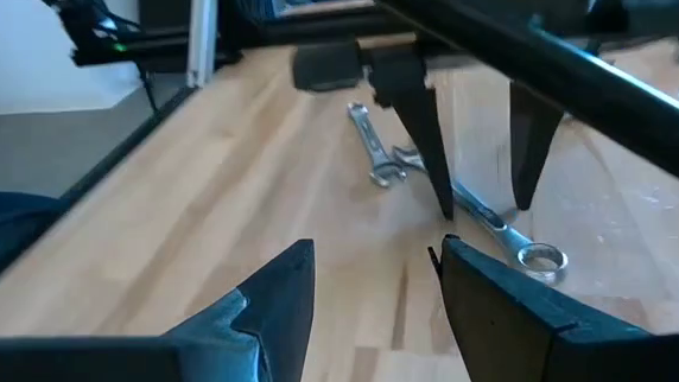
I'd like the distance from the camera to the wrench located at column 492, row 222.
A. 8.1 in
B. 17.1 in
-> A
Depth check: is pixel column 12, row 40 in front of pixel column 399, row 45 from the camera's point of view?
A. Yes
B. No
-> B
Determine whether pixel column 397, row 280 or pixel column 363, row 167 is closer to the camera.
A. pixel column 363, row 167
B. pixel column 397, row 280
-> B
